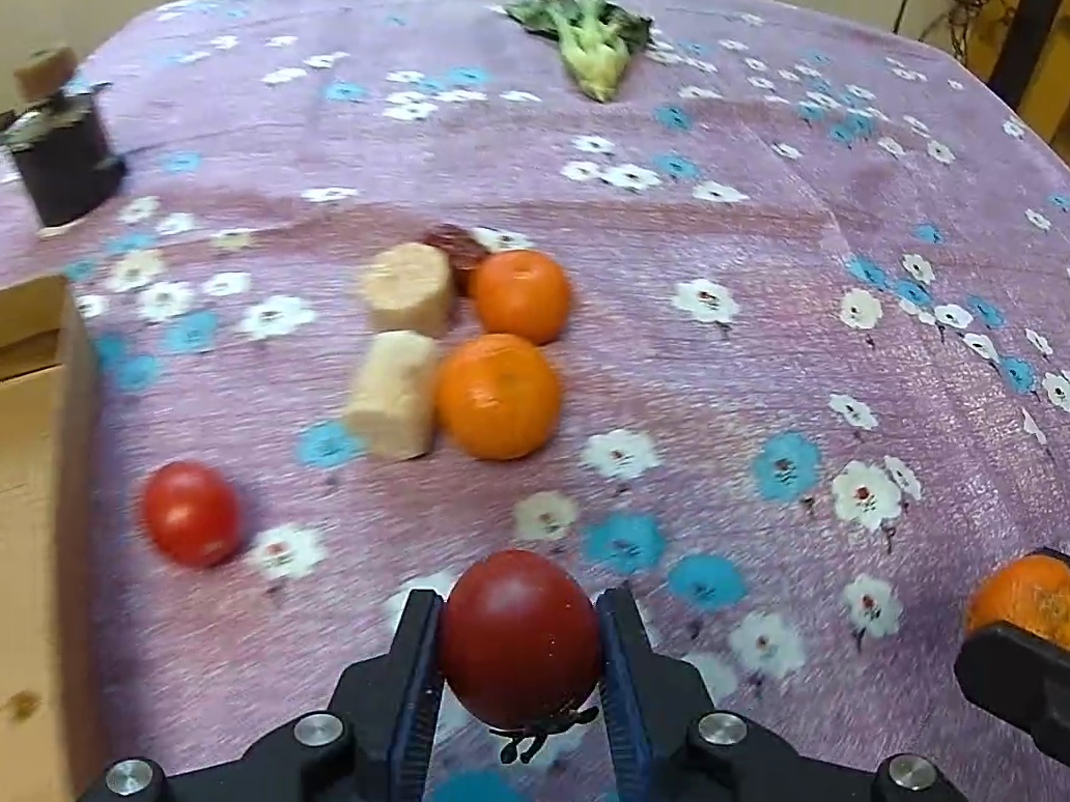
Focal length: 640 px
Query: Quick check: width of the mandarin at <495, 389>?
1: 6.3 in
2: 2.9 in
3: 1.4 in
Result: 3
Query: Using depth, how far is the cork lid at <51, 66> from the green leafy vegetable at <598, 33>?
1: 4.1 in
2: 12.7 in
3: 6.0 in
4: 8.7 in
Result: 2
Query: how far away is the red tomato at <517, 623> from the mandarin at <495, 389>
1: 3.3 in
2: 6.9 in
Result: 1
